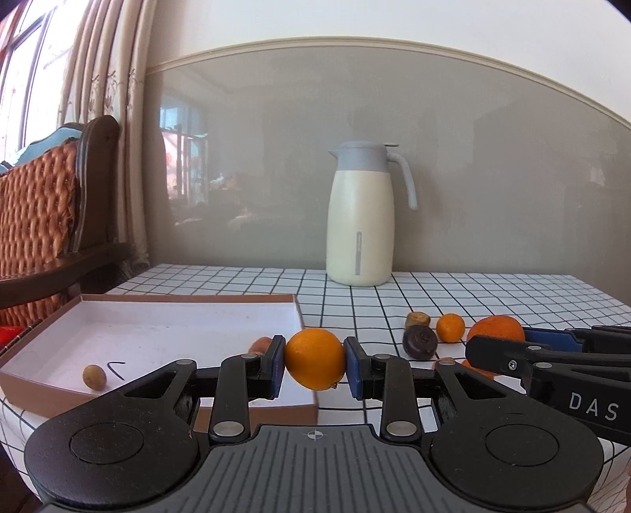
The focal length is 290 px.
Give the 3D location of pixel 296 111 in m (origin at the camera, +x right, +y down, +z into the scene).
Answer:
(-0.043, -0.371, 0.607)

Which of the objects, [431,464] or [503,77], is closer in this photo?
[431,464]

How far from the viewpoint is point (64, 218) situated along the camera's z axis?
492 mm

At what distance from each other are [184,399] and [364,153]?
1.673 feet

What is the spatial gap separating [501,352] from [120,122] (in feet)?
2.854

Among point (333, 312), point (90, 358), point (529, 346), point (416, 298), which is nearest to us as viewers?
point (529, 346)

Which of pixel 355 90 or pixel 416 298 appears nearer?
pixel 416 298

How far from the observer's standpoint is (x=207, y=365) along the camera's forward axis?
29.3cm

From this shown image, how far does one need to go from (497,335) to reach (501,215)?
2.049ft

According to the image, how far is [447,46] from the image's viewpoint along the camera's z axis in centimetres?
52.8

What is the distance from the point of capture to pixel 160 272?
24.49 inches

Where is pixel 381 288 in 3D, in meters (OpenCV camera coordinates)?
(0.125, 0.029, 0.549)

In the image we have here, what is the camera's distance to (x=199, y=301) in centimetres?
36.8

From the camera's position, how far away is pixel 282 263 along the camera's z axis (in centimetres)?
69.9

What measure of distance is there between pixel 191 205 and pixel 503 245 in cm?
80.1

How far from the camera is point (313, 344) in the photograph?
0.135m

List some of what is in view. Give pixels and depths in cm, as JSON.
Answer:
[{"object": "brown box", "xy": [158, 300], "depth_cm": 36.2}, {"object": "yellow-orange fruit", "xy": [314, 358], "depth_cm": 13.2}]

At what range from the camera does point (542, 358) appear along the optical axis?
94mm
